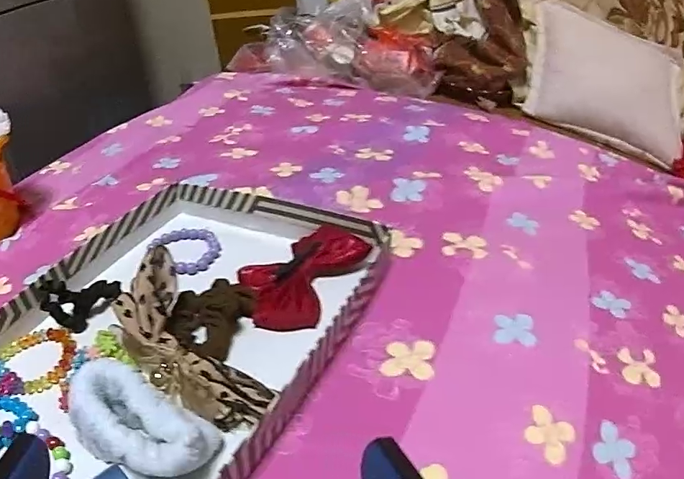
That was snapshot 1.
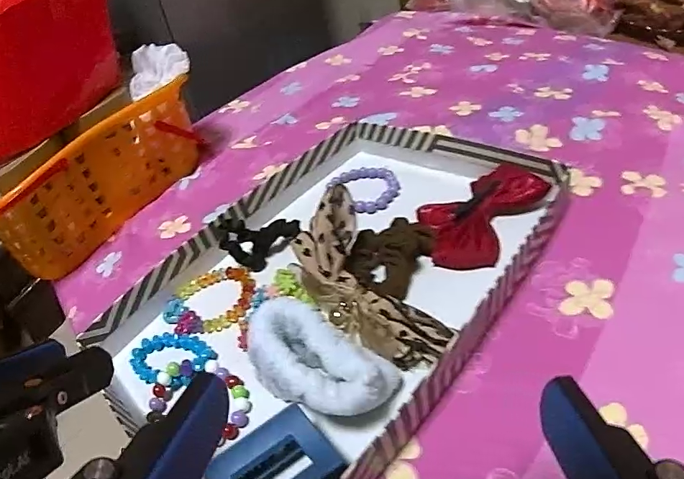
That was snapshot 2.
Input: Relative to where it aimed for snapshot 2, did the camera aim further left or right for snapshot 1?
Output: right
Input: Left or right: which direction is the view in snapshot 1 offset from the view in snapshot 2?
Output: right
